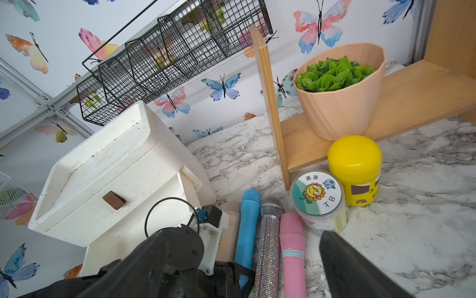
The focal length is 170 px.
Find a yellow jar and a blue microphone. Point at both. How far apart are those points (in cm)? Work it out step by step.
Yellow jar: at (354, 155), depth: about 25.7 cm
Blue microphone: at (252, 198), depth: about 37.3 cm
Offset in the image plane: about 17.6 cm
Depth offset = 37.3 - 25.7 = 11.6 cm
Distance = sqrt(offset in the image plane^2 + depth offset^2) = sqrt(17.6^2 + 11.6^2) = 21.1 cm
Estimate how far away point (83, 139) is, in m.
0.739
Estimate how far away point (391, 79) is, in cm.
37.2
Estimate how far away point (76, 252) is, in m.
0.620
